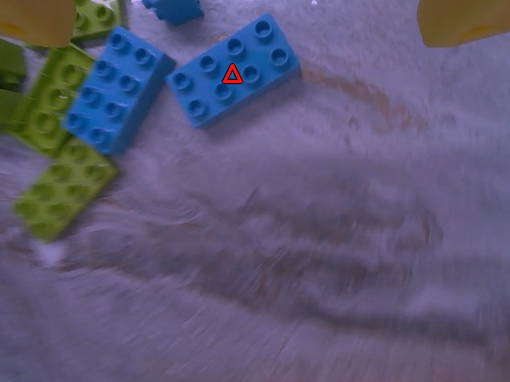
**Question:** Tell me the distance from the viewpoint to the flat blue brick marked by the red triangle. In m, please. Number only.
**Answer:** 0.183

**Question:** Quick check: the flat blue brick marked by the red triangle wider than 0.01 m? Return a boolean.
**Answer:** True

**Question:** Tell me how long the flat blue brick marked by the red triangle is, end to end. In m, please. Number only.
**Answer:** 0.063

